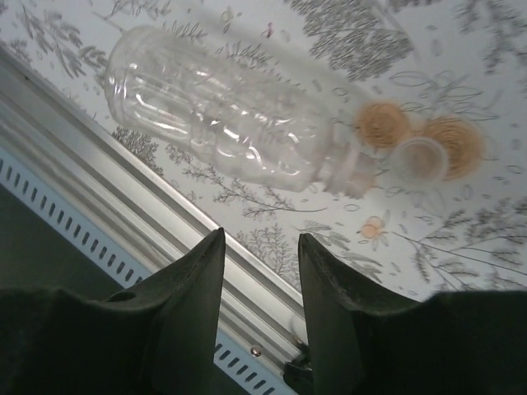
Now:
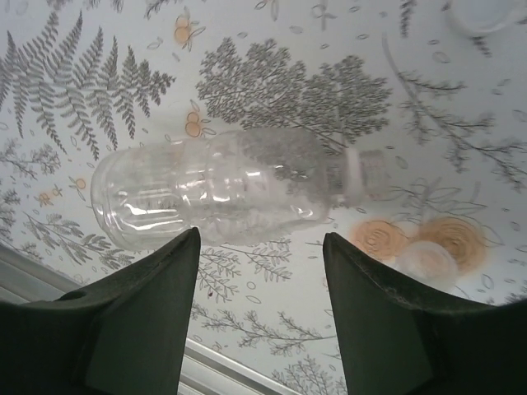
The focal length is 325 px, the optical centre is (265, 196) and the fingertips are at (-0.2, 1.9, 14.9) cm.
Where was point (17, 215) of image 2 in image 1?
[11, 1]
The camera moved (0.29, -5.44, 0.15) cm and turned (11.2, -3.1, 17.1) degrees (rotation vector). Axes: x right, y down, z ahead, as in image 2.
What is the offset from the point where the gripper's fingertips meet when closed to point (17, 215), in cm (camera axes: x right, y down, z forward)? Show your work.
In image 1: (11, 1)
Lens distortion: small
Without the rotation = (11, 1) rotated by (-11.2, 3.1, -17.1) degrees = (22, 153)
Parallax in y = 153 - 215 = -62 px
Pixels from centre = 153 - 196 = -43 px
Depth = (focal length * move down - pixels from centre * move ahead) / parallax = (325 * (-5.44) - (-43) * 0.15) / (-62) = (-1768 - (-6.45)) / (-62) = -1761.55 / (-62) = 28.4 cm
Right of the camera: about -21.9 cm
Down from the camera: about 1.7 cm
From the fingertips = (right, down, depth) - fingertips = (-21.9, 1.7, 28.4) - (-0.2, 1.9, 14.9) = (-21.7, -0.2, 13.5) cm
If I closed now, would that point be between the fingertips? no
